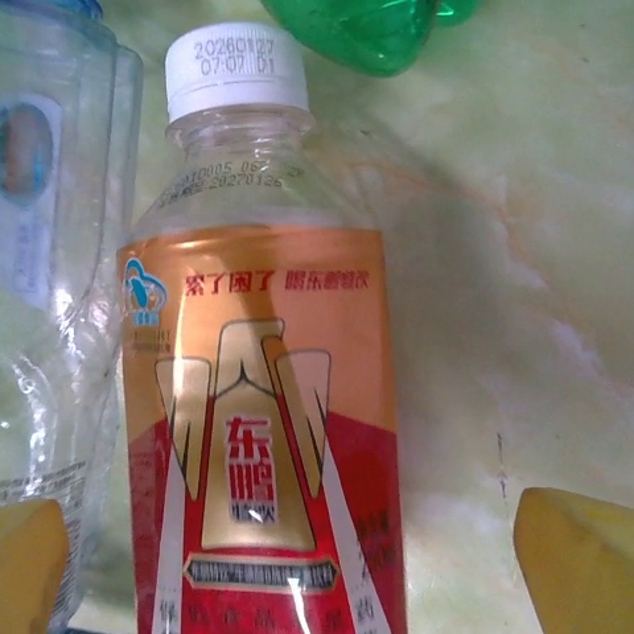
which way to nudge the arm for the white cap, left or right -> Left, that's it.
Homework: in the wrist camera image, how far above or below the gripper axis is the white cap? -> 0.075 meters up in the wrist view.
What's the camera depth reading for the white cap? -> 0.097 meters.
